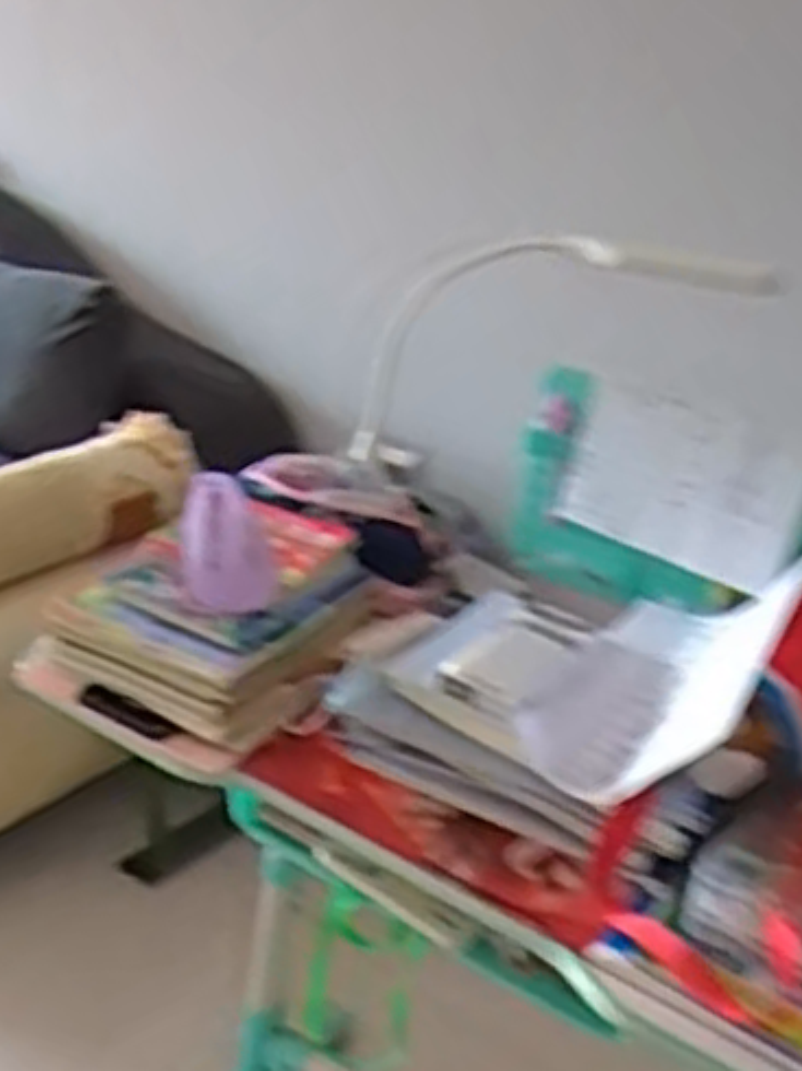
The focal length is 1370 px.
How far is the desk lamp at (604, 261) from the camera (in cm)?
128.2
